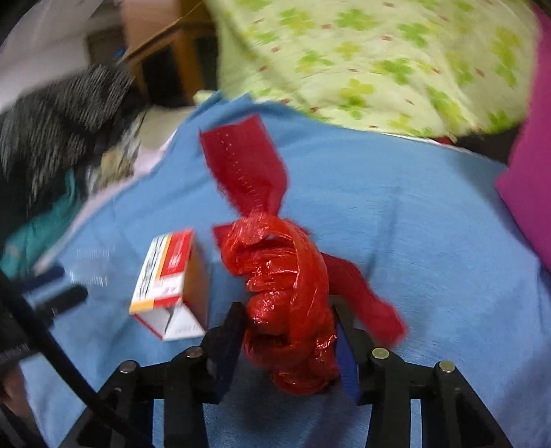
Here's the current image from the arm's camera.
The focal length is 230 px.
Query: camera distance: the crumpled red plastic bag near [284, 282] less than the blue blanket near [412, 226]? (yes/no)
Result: yes
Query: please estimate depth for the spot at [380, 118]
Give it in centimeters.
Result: about 52.5 centimeters
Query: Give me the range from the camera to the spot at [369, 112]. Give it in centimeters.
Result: about 53.9 centimeters
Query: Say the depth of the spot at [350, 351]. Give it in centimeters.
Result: about 7.6 centimeters
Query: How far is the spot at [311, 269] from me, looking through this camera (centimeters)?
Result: about 11.2 centimeters
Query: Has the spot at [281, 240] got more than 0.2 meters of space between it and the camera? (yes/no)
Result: no
